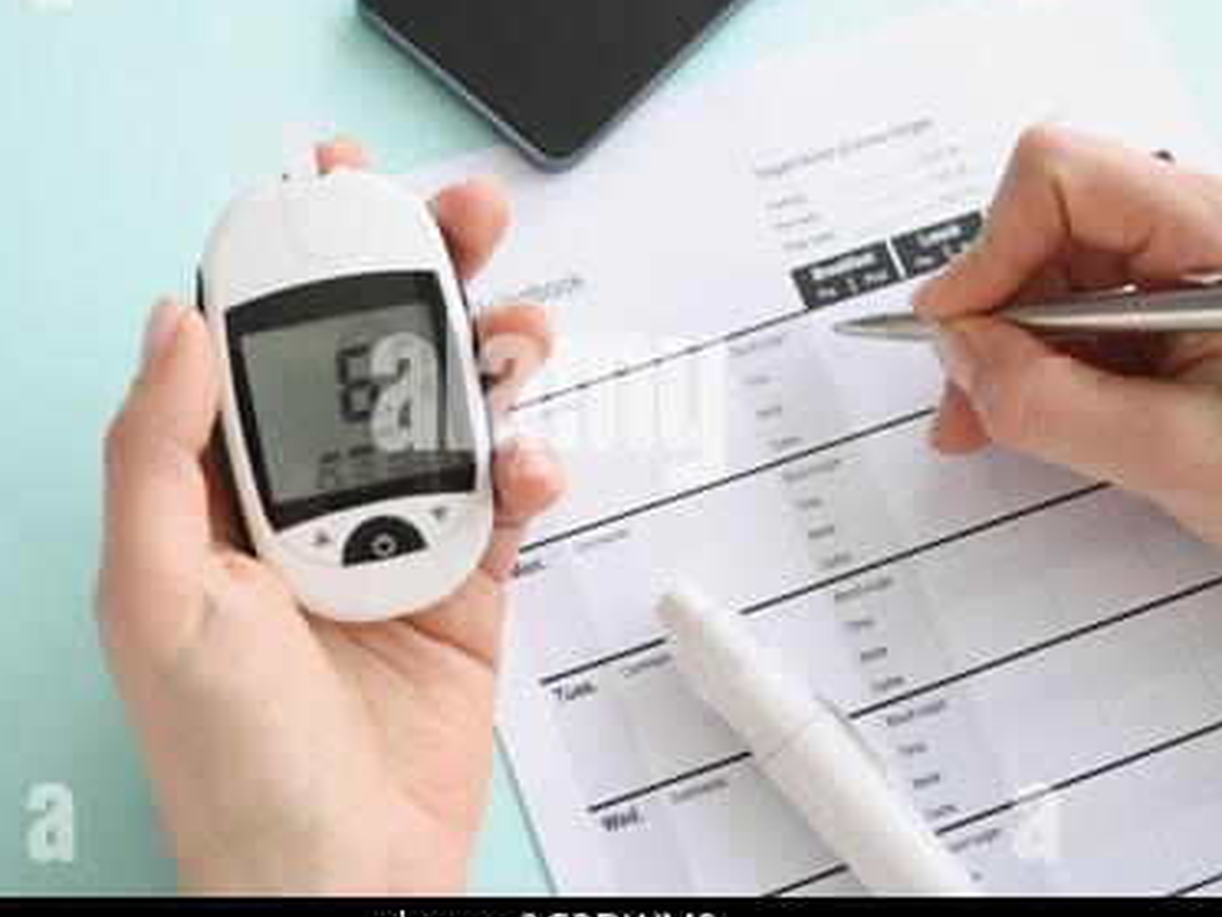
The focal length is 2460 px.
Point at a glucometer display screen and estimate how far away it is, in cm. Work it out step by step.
Pixel: (349, 396)
Edge pixels: (323, 284), (372, 501)
Apparent size = √((372 - 323)² + (501 - 284)²) = 222 px
Actual size ≈ 4.7 cm
Depth = focal length · actual size / apparent size = 2460 · 4.7 / 222 = 52.1 cm
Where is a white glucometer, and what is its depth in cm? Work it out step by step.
Pixel: (349, 392)
Edge pixels: (307, 175), (395, 616)
Apparent size = √((395 - 307)² + (616 - 175)²) = 450 px
Actual size ≈ 9.5 cm
Depth = focal length · actual size / apparent size = 2460 · 9.5 / 450 = 51.9 cm
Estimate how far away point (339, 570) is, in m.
0.514
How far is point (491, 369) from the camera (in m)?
0.529
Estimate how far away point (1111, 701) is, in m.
0.543
